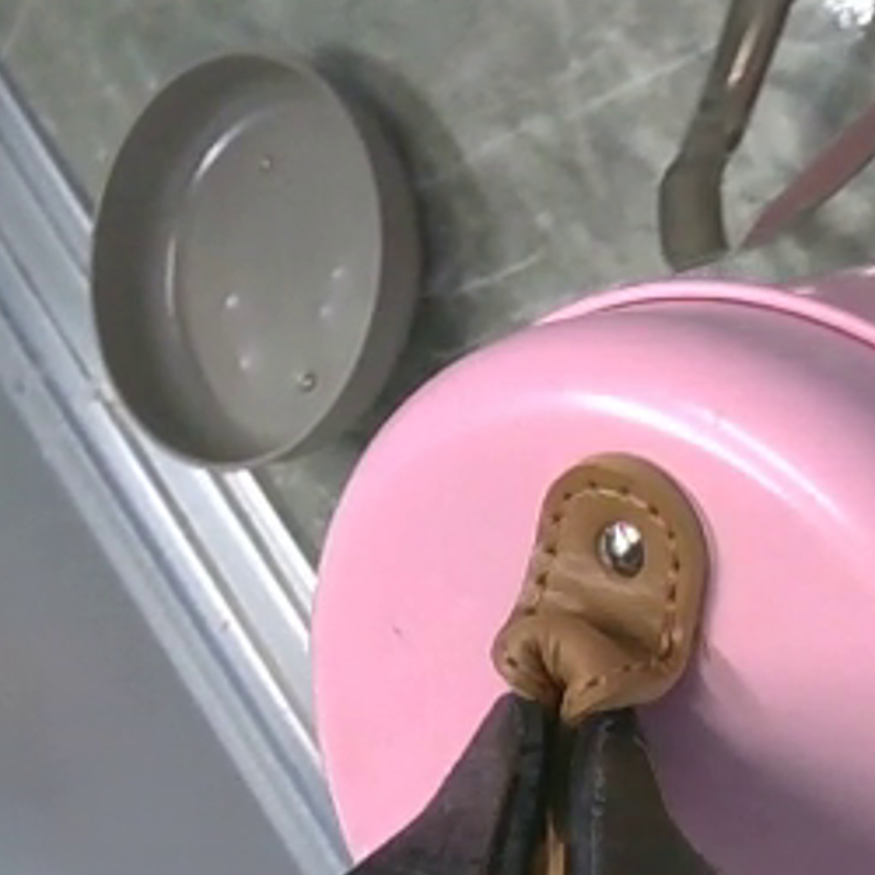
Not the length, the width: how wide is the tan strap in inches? 0.7 in
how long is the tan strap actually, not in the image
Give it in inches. 1.0 in
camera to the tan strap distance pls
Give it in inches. 5.5 in
